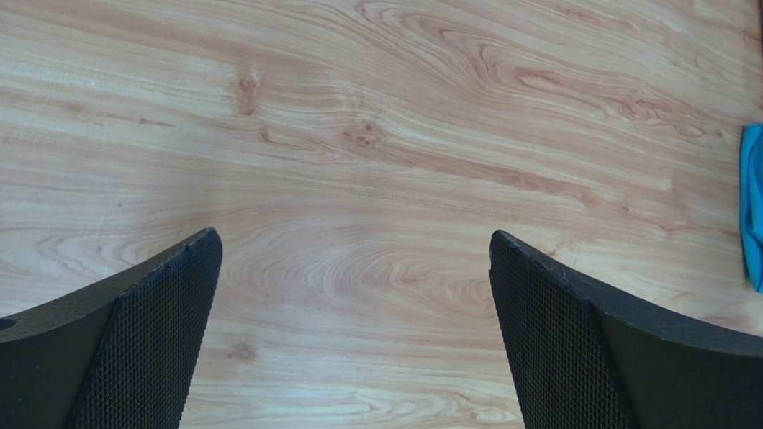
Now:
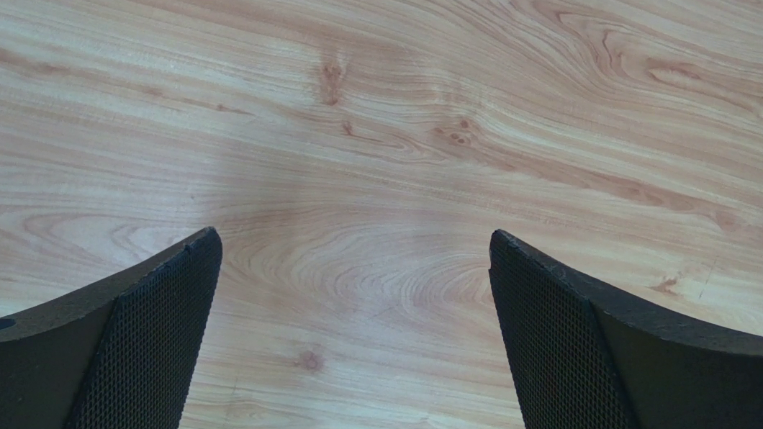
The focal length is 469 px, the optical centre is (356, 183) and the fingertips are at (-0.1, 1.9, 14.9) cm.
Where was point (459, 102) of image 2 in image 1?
[363, 109]
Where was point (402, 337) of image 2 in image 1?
[327, 321]
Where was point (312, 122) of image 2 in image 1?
[232, 131]
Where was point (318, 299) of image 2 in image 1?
[247, 292]
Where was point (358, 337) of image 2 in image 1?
[286, 324]
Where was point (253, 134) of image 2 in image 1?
[177, 144]
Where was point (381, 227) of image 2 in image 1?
[302, 222]
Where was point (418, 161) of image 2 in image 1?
[330, 162]
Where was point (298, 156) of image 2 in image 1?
[220, 162]
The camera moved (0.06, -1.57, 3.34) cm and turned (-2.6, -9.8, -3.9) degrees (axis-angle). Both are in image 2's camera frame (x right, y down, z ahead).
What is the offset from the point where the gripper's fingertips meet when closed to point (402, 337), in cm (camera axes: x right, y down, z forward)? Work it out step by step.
Same point in image 1: (327, 321)
Lens distortion: small
Corrected for the turn = (327, 321) rotated by (2.6, 9.8, 3.9) degrees = (399, 299)
Parallax in y = 299 - 337 = -38 px
Pixels from centre = 299 - 183 = 116 px
Depth = (focal length · move down - pixels from centre · move ahead) / parallax = (469 · (-1.57) - 116 · 3.34) / (-38) = (-736.33 - 387.44) / (-38) = -1123.77 / (-38) = 29.6 cm
Right of the camera = (x - centre x) · depth / focal length = (402 - 356) · 29.6 / 469 = 2.9 cm
Down from the camera = (y - centre y) · depth / focal length = (337 - 183) · 29.6 / 469 = 9.7 cm
Offset = (right, down, depth) - fingertips = (2.9, 9.7, 29.6) - (-0.1, 1.9, 14.9) = (3.0, 7.8, 14.7) cm
Between the fingers? no
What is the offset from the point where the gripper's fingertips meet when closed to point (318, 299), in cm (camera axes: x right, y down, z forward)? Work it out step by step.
Same point in image 1: (247, 292)
Lens distortion: small
Corrected for the turn = (247, 292) rotated by (2.6, 9.8, 3.9) degrees = (323, 263)
Parallax in y = 263 - 299 = -36 px
Pixels from centre = 263 - 183 = 80 px
Depth = (focal length · move down - pixels from centre · move ahead) / parallax = (469 · (-1.57) - 80 · 3.34) / (-36) = (-736.33 - 267.2) / (-36) = -1003.53 / (-36) = 27.9 cm
Right of the camera = (x - centre x) · depth / focal length = (318 - 356) · 27.9 / 469 = -2.3 cm
Down from the camera = (y - centre y) · depth / focal length = (299 - 183) · 27.9 / 469 = 6.9 cm
Offset = (right, down, depth) - fingertips = (-2.3, 6.9, 27.9) - (-0.1, 1.9, 14.9) = (-2.2, 5.0, 13.0) cm
Between the fingers? no
